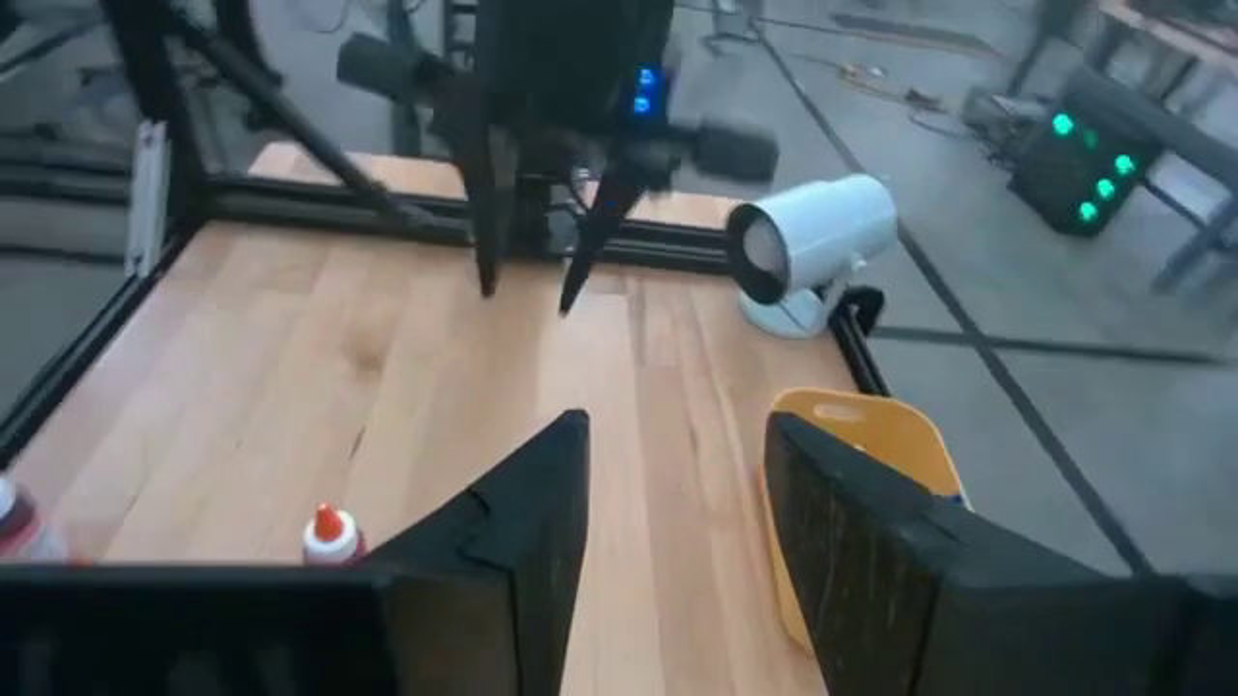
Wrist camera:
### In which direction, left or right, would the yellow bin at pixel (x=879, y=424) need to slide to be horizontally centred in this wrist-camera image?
Left.

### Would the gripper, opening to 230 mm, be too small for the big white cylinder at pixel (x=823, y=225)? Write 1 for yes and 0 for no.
0

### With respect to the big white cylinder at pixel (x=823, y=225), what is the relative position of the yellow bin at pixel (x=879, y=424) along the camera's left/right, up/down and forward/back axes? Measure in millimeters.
24 mm right, then 187 mm down, then 76 mm back.

